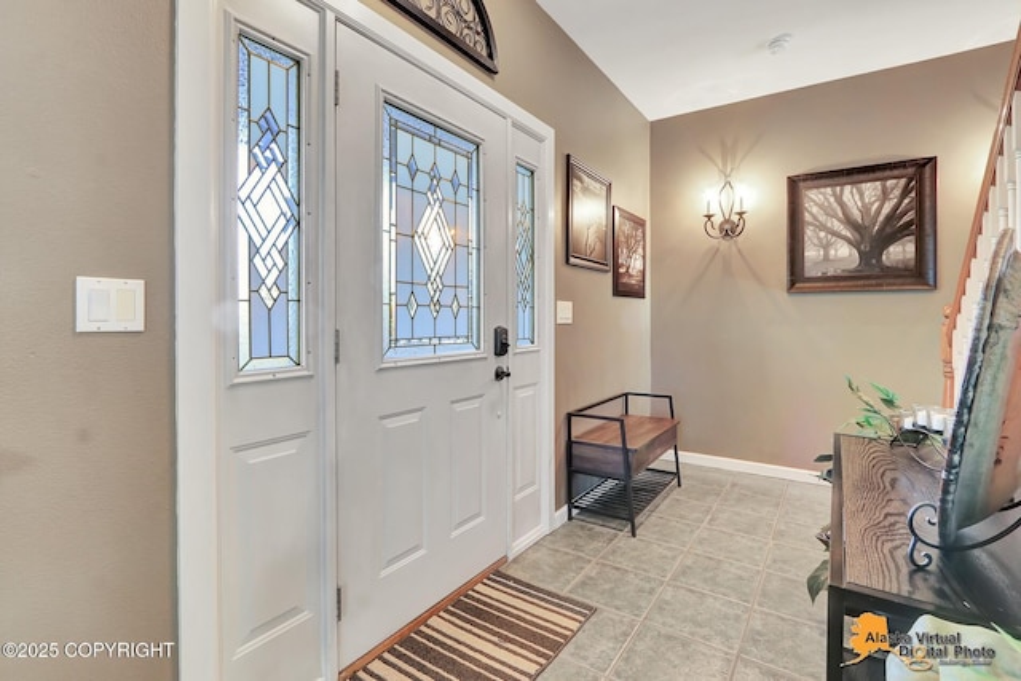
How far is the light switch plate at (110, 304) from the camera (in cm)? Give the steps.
Edges: (74, 304), (145, 304)
Actual size ≈ 15.6 cm
Size in pixels = 145 − 74 = 71 px
Focal length ≈ 490 px
Depth = focal length × actual size / size in pixels = 490 × 15.6 / 71 = 107.7 cm
